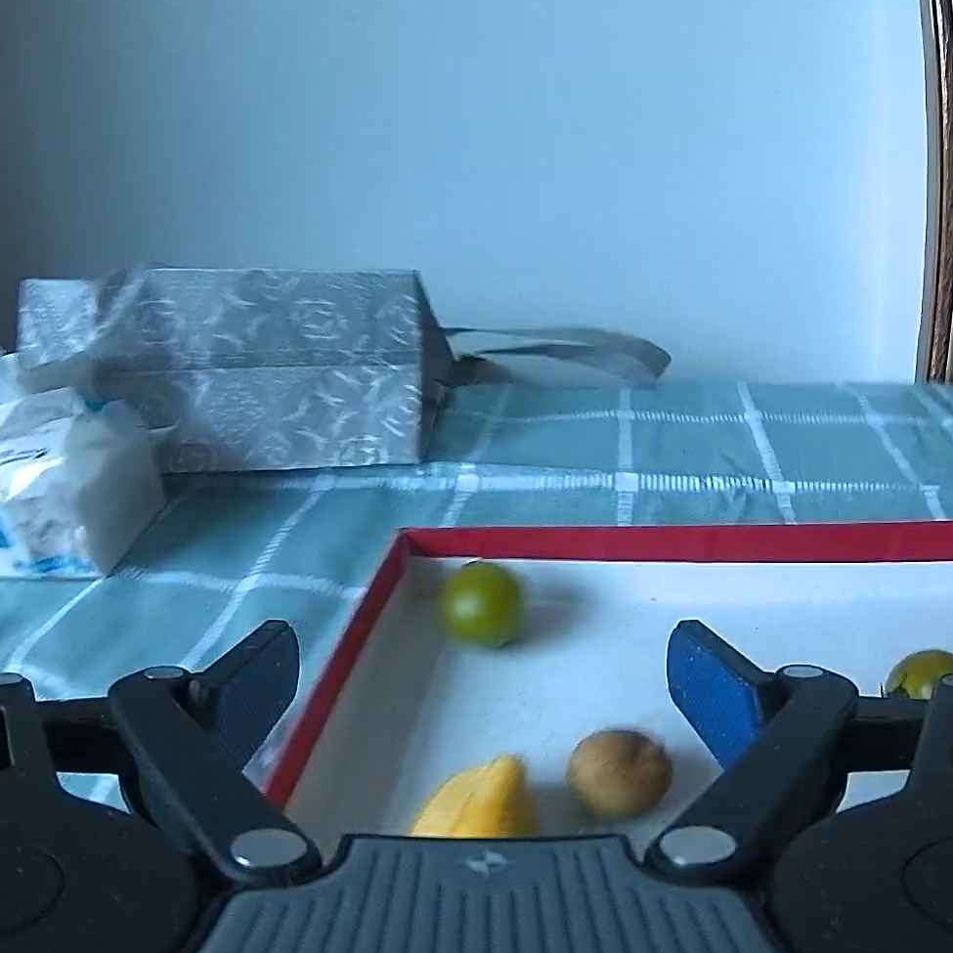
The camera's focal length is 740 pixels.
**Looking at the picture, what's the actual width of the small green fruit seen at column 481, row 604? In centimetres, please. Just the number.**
3.3

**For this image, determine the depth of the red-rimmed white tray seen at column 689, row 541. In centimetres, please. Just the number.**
30.4

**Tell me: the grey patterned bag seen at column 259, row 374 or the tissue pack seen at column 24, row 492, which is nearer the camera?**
tissue pack

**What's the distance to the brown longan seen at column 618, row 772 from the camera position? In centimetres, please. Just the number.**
20.1

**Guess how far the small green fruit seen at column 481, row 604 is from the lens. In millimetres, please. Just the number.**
278

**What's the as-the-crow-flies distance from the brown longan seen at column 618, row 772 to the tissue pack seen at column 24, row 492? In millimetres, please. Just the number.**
314

